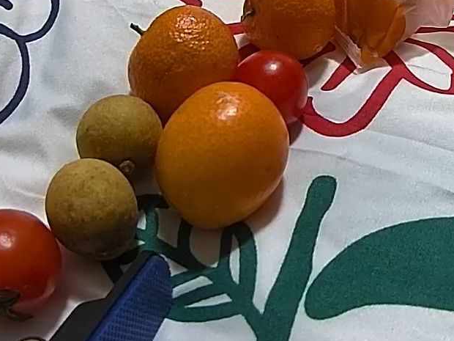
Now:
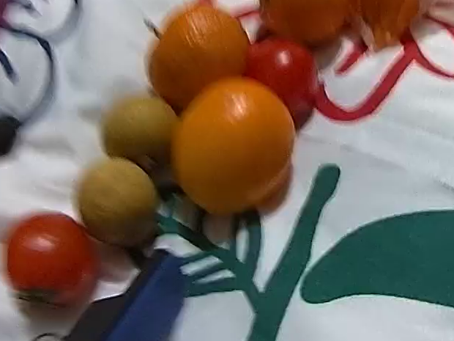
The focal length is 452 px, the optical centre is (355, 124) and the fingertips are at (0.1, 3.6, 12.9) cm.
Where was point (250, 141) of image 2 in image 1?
[245, 142]
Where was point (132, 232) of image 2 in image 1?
[109, 241]
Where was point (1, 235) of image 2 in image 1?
out of view
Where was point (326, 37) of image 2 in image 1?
[312, 54]
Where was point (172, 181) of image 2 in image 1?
[154, 191]
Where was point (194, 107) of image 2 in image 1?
[182, 108]
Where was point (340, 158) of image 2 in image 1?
[335, 169]
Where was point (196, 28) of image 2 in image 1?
[186, 28]
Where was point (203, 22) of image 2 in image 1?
[193, 22]
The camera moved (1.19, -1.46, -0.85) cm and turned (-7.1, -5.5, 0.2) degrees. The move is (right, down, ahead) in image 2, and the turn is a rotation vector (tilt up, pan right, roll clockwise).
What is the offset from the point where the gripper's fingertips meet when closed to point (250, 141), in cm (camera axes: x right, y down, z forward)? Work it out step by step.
Match in image 1: (245, 142)
Lens distortion: small
Without the rotation = (245, 142) rotated by (7.1, 5.5, -0.2) degrees = (290, 86)
Parallax in y = 86 - 141 = -55 px
Pixels from centre = 86 - 124 = -38 px
Depth = (focal length × move down - pixels from centre × move ahead) / parallax = (452 × (-1.46) - (-38) × (-0.85)) / (-55) = (-659.92 - 32.3) / (-55) = -692.22 / (-55) = 12.6 cm
Right of the camera = (x - centre x) × depth / focal length = (250 - 355) × 12.6 / 452 = -2.9 cm
Down from the camera = (y - centre y) × depth / focal length = (141 - 124) × 12.6 / 452 = 0.5 cm
From the fingertips = (right, down, depth) - fingertips = (-2.9, 0.5, 12.6) - (0.1, 3.6, 12.9) = (-3.0, -3.1, -0.3) cm
Would closing now pinch that exact spot? no
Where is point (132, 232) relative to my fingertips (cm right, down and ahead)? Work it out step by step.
Match in image 1: (109, 241)
Lens distortion: noticeable, but triangulation still works here
Without the rotation = (109, 241) rotated by (7.1, 5.5, -0.2) degrees = (168, 180)
Parallax in y = 180 - 232 = -52 px
Pixels from centre = 180 - 124 = 56 px
Depth = (focal length × move down - pixels from centre × move ahead) / parallax = (452 × (-1.46) - 56 × (-0.85)) / (-52) = (-659.92 - (-47.6)) / (-52) = -612.32 / (-52) = 11.8 cm
Right of the camera ≈ -6.5 cm
Down from the camera ≈ 3.2 cm
From the fingertips = (right, down, depth) - fingertips = (-6.5, 3.2, 11.8) - (0.1, 3.6, 12.9) = (-6.6, -0.4, -1.1) cm
Would closing now pinch that exact spot? no
